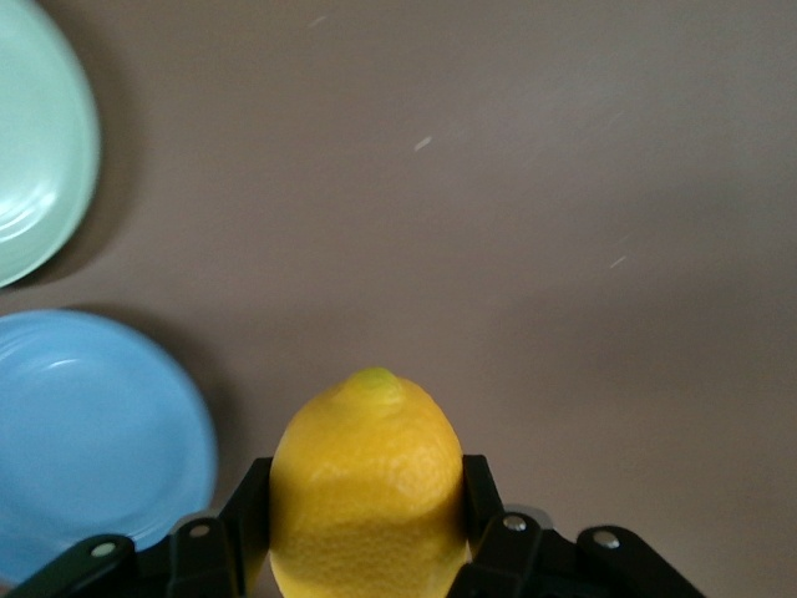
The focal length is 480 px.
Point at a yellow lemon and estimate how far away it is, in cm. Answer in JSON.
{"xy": [367, 479], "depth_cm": 12.4}
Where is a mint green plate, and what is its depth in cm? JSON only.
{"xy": [31, 150], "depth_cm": 30.6}
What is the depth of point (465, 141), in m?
0.323
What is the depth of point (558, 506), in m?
0.368
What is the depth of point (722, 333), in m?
0.351
